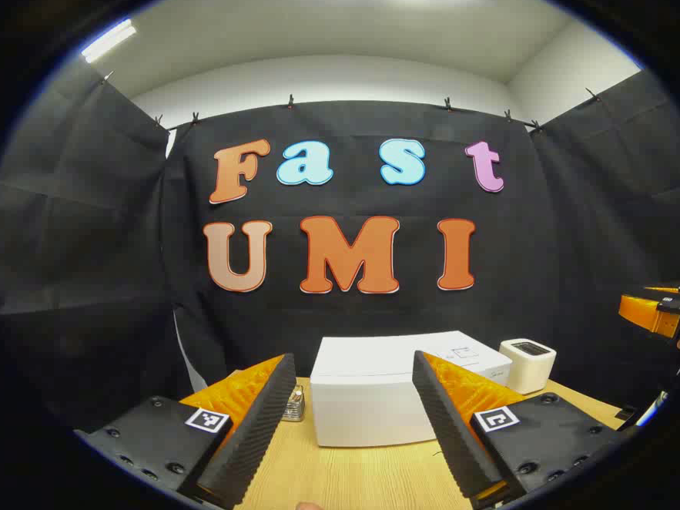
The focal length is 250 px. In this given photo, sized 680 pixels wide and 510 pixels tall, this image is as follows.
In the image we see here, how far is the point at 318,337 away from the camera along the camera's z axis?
2.886ft

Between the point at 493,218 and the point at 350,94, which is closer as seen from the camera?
the point at 493,218

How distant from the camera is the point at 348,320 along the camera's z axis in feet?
2.88

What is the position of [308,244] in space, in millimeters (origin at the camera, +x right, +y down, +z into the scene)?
(-115, -43, 892)

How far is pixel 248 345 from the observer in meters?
0.90

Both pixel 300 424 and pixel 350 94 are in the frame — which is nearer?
pixel 300 424

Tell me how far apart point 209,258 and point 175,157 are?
2.117 ft

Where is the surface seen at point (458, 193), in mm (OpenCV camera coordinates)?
(481, -282, 891)

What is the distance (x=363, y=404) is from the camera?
377 millimetres

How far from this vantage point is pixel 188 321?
0.90 meters

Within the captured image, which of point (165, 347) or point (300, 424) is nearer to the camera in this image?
point (300, 424)

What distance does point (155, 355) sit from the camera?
0.73m

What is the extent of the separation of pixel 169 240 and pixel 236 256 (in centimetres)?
36.1

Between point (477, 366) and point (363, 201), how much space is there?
2.374 ft

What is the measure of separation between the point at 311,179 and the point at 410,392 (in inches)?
34.02

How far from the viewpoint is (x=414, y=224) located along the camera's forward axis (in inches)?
34.71

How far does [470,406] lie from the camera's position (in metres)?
0.08
